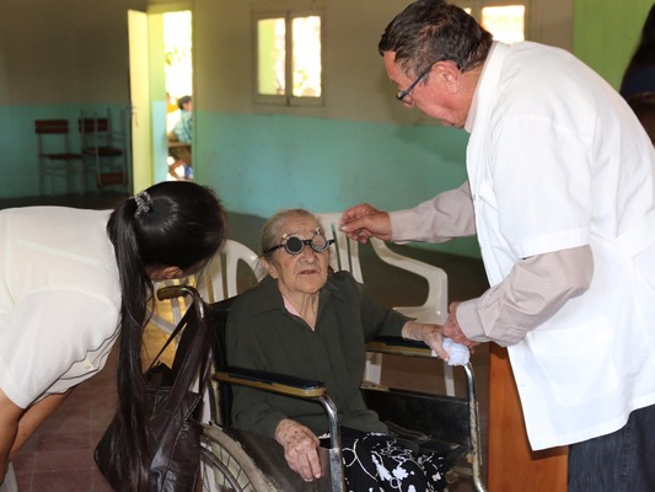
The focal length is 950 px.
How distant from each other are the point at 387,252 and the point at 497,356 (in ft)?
4.34

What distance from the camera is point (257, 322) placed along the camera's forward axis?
2.47 m

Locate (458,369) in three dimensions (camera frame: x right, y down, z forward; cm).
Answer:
(63, 60, 456)

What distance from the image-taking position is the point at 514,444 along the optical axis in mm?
2681

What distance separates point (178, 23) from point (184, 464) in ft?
37.0

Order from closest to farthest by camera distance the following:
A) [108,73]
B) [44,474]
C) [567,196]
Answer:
1. [567,196]
2. [44,474]
3. [108,73]

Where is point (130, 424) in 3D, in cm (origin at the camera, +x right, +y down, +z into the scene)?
(-41, 37, 197)

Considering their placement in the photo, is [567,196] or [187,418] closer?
[567,196]

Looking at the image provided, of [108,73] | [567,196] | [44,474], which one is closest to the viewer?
[567,196]

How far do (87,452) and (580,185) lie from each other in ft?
8.46

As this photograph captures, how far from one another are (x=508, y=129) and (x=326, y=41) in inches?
274

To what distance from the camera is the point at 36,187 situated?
11.1 meters

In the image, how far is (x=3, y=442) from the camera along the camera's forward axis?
173 cm

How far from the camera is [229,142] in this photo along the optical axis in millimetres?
9848

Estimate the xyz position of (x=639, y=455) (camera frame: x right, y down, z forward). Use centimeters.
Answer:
(60, 40, 181)

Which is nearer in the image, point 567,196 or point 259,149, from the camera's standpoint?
point 567,196

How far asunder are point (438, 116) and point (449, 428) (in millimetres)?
1015

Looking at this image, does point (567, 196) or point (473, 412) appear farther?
point (473, 412)

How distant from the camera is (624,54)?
6.49m

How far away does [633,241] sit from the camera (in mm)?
1733

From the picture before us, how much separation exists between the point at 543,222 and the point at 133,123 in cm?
900

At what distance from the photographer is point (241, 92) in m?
9.58

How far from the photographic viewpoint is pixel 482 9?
6919 mm
